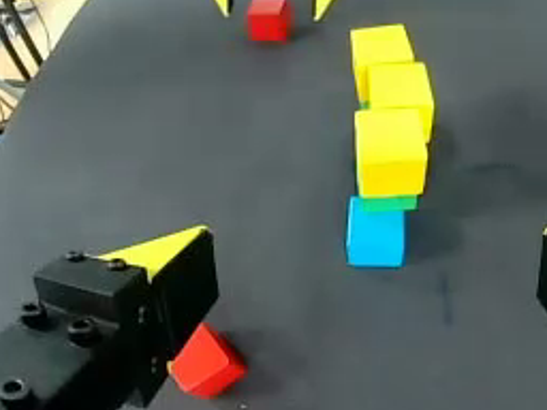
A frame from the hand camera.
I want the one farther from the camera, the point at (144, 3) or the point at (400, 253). point at (144, 3)
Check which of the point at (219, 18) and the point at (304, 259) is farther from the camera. point at (219, 18)
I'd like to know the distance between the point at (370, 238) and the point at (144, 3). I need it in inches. 14.6
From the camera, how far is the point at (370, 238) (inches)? 9.4
